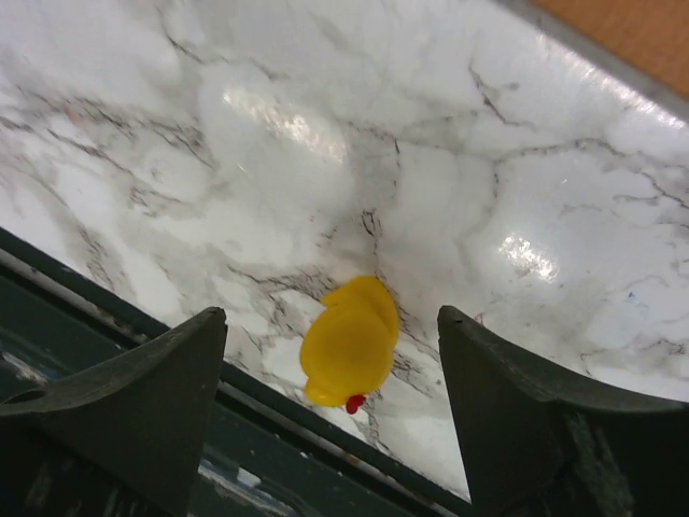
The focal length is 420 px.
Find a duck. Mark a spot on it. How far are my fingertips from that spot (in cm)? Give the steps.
Where the fingertips would meet: at (330, 316), depth ≈ 14.9 cm
Duck: at (350, 343), depth ≈ 17.0 cm
Forward = object depth - fingertip depth = 17.0 - 14.9 = 2.1 cm
Right of the fingertips ≈ 0.7 cm
Down from the fingertips ≈ 1.3 cm
Straight-line distance = sqrt(forward^2 + right^2 + down^2) = sqrt(2.1^2 + 0.7^2 + 1.3^2) = 2.6 cm
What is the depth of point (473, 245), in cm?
18.5
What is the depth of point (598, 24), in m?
0.123
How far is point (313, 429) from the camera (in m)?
0.261
